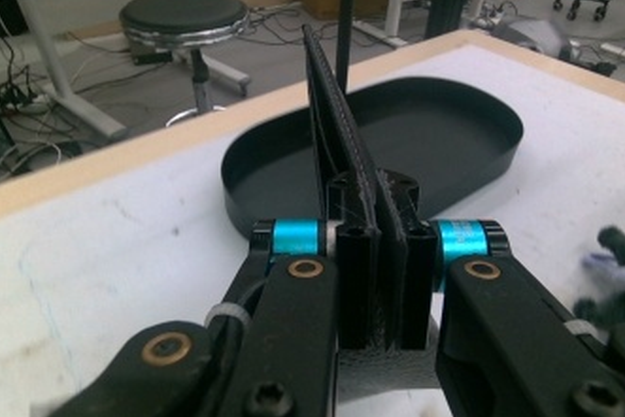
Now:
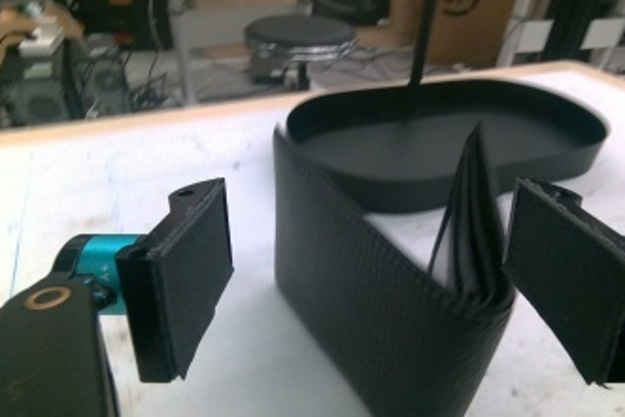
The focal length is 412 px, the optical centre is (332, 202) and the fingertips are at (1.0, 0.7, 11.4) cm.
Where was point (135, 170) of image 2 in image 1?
[58, 264]
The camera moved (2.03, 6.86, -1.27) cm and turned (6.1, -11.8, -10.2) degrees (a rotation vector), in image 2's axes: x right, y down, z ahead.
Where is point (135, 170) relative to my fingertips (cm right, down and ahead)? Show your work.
Same point in image 1: (58, 264)
Lens distortion: small
With the camera's turn undone = (58, 264) rotated by (-6.1, 11.8, 10.2) degrees = (154, 262)
Parallax in y = 262 - 170 = 92 px
Pixels from centre = 262 - 202 = 60 px
Depth = (focal length * move down - pixels from centre * move ahead) / parallax = (412 * 6.86 - 60 * (-1.27)) / 92 = (2826.32 - (-76.2)) / 92 = 2902.52 / 92 = 31.5 cm
Right of the camera: about -15.3 cm
Down from the camera: about -2.4 cm
Offset = (right, down, depth) - fingertips = (-15.3, -2.4, 31.5) - (1.0, 0.7, 11.4) = (-16.3, -3.1, 20.1) cm
Would the fingertips close on that exact spot? no
